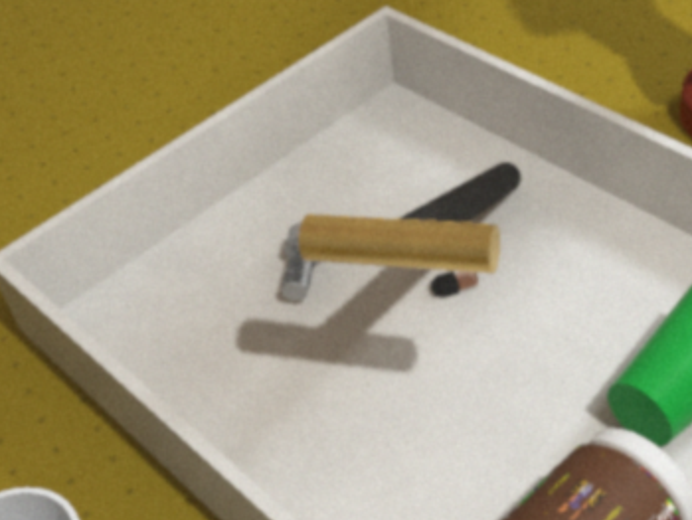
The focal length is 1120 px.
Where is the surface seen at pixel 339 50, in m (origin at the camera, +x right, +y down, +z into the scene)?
(-0.006, -0.176, 0.940)

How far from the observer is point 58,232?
0.82m

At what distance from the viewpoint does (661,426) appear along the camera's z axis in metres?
0.67

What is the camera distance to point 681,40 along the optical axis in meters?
1.00

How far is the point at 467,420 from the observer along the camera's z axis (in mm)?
737

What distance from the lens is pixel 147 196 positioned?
86.7cm

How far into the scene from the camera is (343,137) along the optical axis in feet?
3.16

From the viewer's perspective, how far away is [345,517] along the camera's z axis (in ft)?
2.29

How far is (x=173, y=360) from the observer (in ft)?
2.65

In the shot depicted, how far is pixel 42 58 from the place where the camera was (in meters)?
1.12
